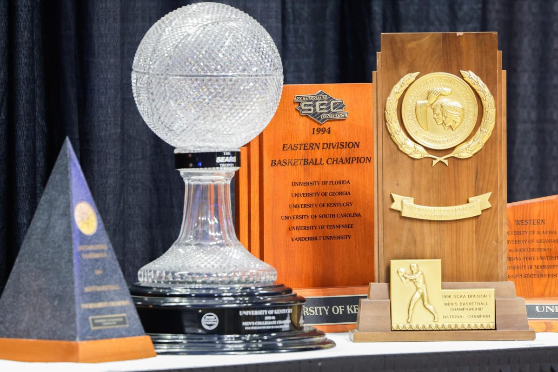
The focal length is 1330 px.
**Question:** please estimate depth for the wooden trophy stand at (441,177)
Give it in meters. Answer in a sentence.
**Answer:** Relative to the camera, the wooden trophy stand at (441,177) sits at a depth of 2.35 meters.

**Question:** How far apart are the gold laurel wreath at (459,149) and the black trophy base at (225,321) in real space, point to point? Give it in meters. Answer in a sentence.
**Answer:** The distance from the gold laurel wreath at (459,149) to the black trophy base at (225,321) is 0.53 meters.

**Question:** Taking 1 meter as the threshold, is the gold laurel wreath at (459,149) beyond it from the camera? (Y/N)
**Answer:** Y.

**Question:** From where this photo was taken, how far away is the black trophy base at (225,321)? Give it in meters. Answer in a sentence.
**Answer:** The distance from the camera to the black trophy base at (225,321) is 2.17 meters.

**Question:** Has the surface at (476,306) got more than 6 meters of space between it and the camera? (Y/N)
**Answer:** N.

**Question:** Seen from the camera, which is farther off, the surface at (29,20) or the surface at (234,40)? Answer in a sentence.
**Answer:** For the surface at (29,20) versus the surface at (234,40), the deeper object is the surface at (29,20).

